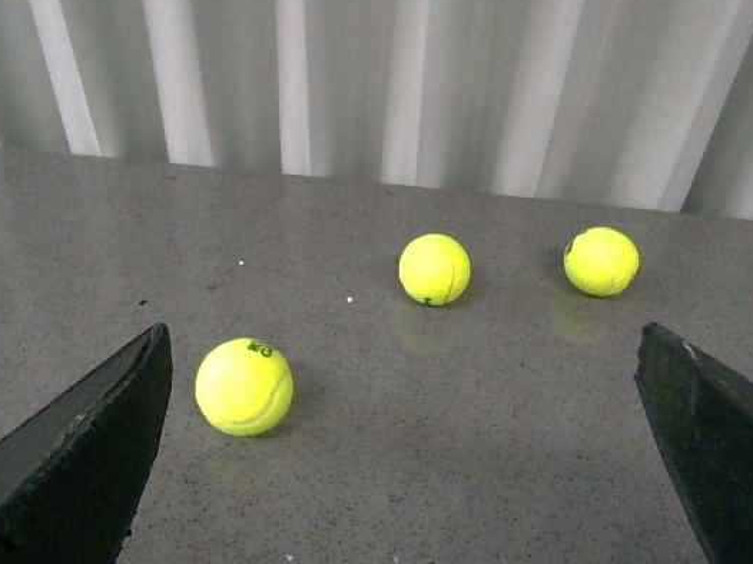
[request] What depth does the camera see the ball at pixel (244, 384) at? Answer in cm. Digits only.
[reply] 37.5
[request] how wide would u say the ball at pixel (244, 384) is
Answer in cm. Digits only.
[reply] 6.5
